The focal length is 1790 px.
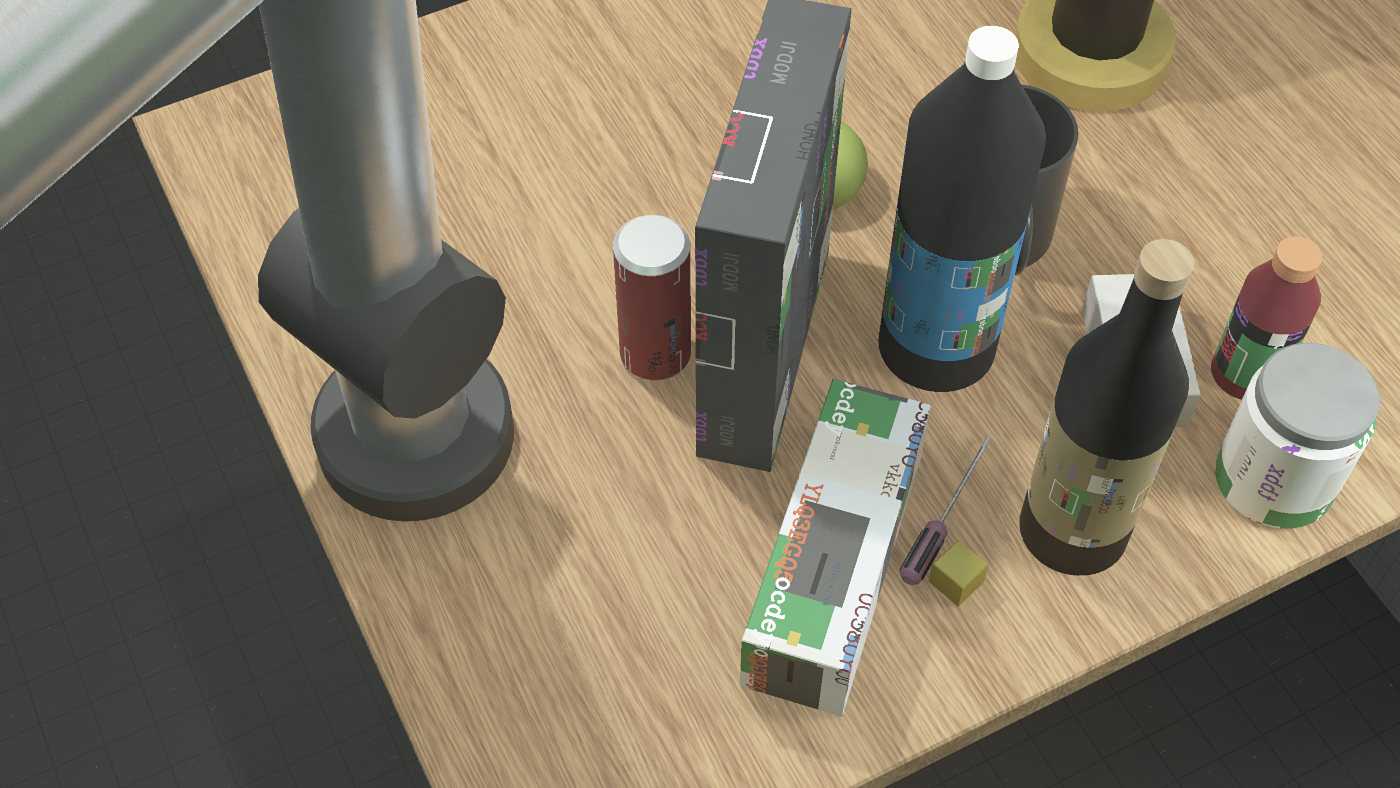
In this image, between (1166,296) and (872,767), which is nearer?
(1166,296)

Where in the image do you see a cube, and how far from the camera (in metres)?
[958,573], 1.197 metres

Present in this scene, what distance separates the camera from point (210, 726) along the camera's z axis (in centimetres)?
196.5

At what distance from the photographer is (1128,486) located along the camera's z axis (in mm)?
1130

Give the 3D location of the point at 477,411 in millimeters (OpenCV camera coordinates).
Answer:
(-157, 12, 1260)

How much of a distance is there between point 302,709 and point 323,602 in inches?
5.22

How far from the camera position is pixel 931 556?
1220 mm

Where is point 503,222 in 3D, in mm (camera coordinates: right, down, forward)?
(-154, -135, 1401)

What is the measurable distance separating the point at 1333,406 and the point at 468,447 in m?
0.580

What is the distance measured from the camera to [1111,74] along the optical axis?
56.77 inches

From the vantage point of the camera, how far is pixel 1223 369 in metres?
1.299

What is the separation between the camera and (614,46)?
1.508 m

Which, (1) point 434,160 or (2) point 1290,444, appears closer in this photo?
(2) point 1290,444

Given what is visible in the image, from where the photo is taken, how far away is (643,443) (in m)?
1.287

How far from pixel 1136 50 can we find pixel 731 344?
51.5 cm

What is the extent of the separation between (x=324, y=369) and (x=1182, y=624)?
63.9cm

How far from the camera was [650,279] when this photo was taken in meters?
1.212

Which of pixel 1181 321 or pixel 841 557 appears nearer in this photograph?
pixel 841 557
